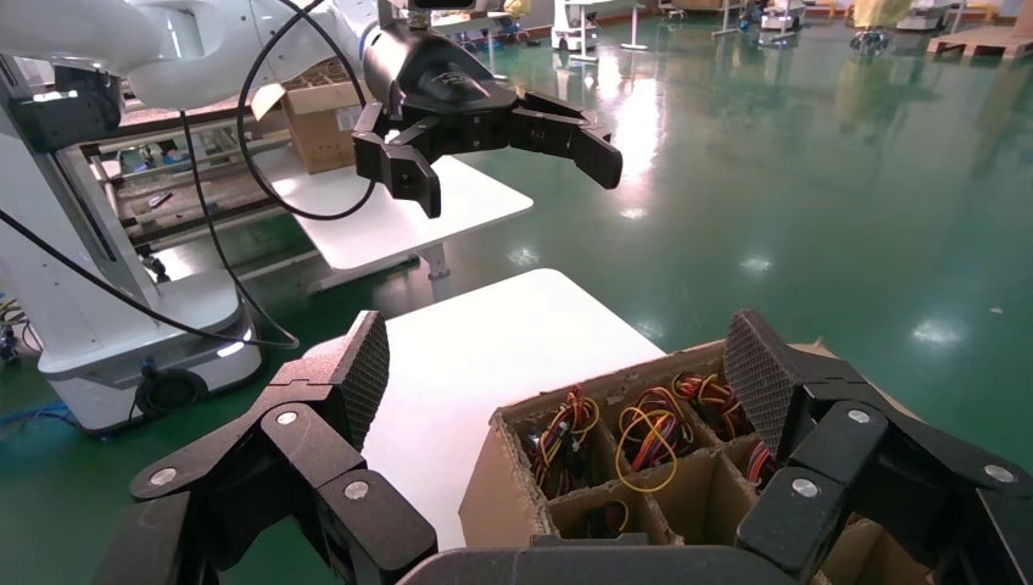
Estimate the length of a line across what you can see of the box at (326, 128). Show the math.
Real size ≈ 29.1 cm
Endpoints: (317, 87), (335, 169)
Apparent size = √((335 − 317)² + (169 − 87)²) = 84 px
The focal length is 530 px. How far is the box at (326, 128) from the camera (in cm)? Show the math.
Depth = focal length × real size ÷ apparent size = 530 × 29.1 ÷ 84 = 183.6 cm
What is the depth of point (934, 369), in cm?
166.4
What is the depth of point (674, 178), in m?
2.98
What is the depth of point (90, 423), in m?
1.60
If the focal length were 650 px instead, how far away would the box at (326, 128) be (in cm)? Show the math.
Depth = focal length × real size ÷ apparent size = 650 × 29.1 ÷ 84 = 225.2 cm
